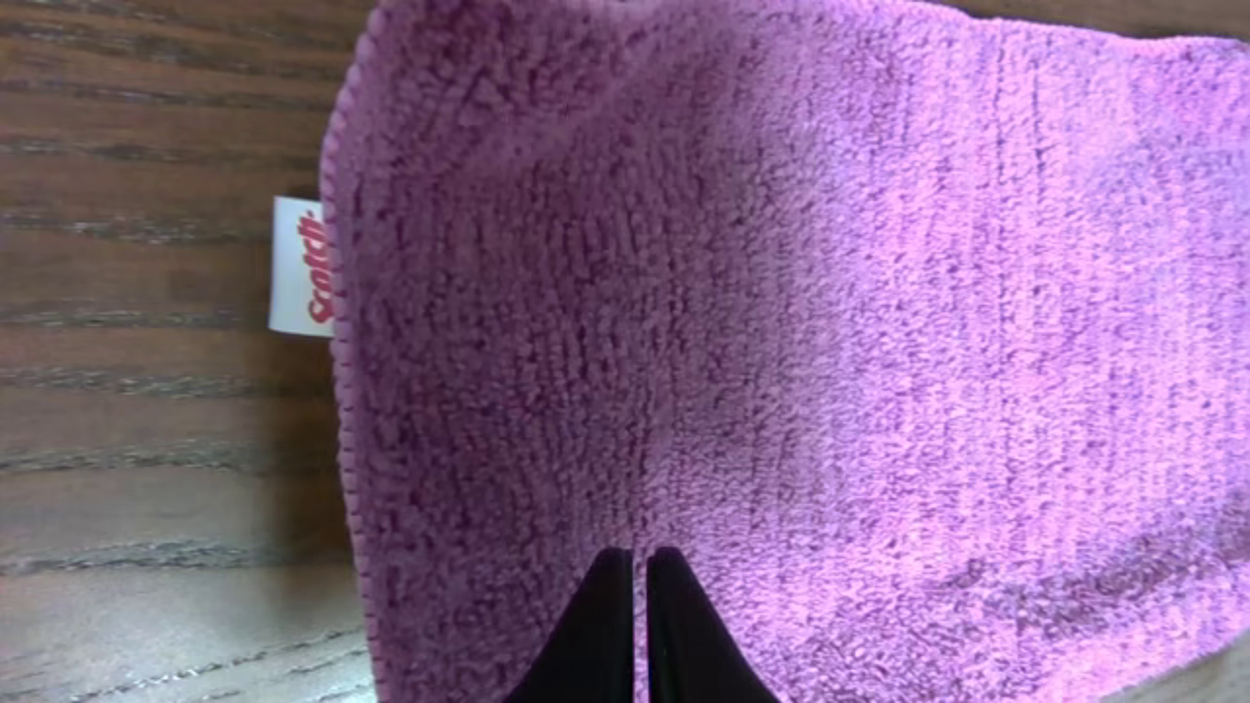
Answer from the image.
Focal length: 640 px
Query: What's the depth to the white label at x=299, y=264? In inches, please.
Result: 3.9
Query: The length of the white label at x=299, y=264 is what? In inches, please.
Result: 0.8
